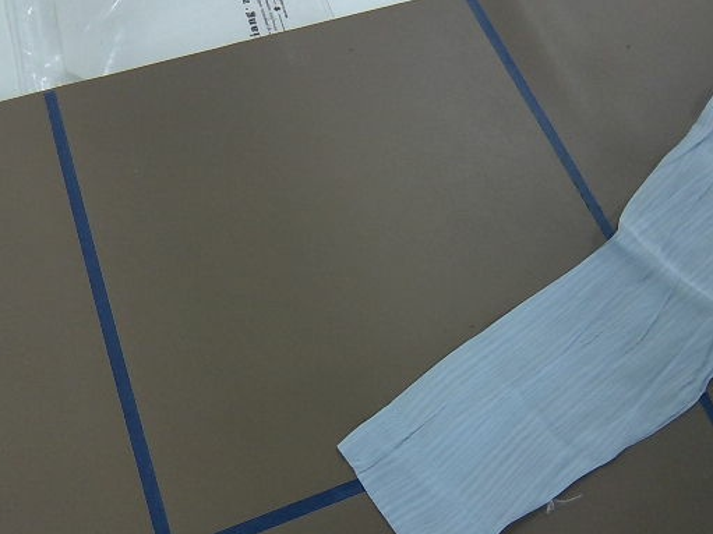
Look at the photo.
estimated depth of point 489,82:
0.600 m.
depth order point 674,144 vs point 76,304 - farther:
Point 674,144.
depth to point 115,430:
0.446 m.
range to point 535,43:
0.623 m.
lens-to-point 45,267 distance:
0.492 m.
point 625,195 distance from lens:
0.562 m.
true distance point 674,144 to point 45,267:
0.540 m.
